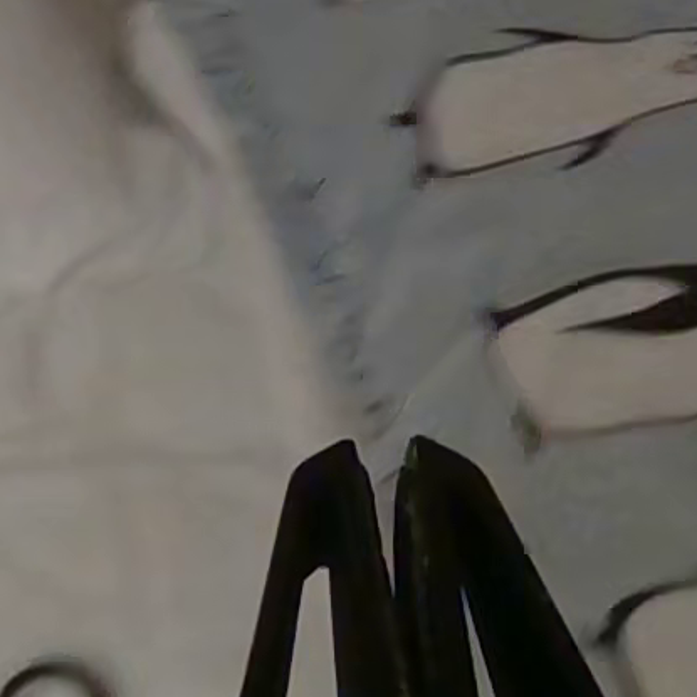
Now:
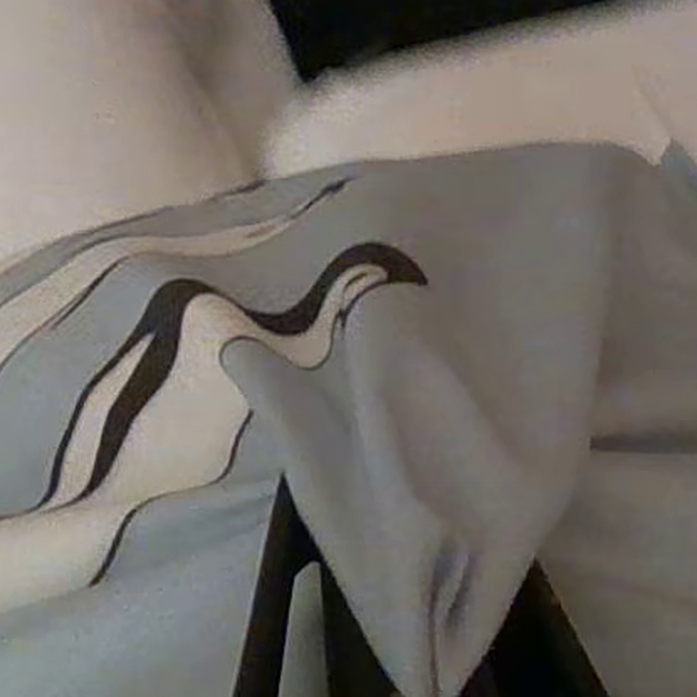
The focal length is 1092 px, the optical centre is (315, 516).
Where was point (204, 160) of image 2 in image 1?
[63, 24]
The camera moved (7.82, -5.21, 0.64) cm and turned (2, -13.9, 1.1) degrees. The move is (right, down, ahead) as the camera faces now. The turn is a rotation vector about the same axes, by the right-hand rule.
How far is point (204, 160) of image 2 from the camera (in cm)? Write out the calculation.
Match in image 1: (63, 24)
Lens distortion: small
With the camera's turn undone = (63, 24) rotated by (-2, 13.9, -1.1) degrees = (325, 84)
Disparity in x = 325 - 204 = 121 px
Pixels from centre = 325 - 315 = 10 px
Depth = (focal length * move right - pixels from centre * move ahead) / disparity = (1092 * 7.82 - 10 * 0.64) / 121 = (8539.44 - 6.4) / 121 = 8533.04 / 121 = 70.5 cm
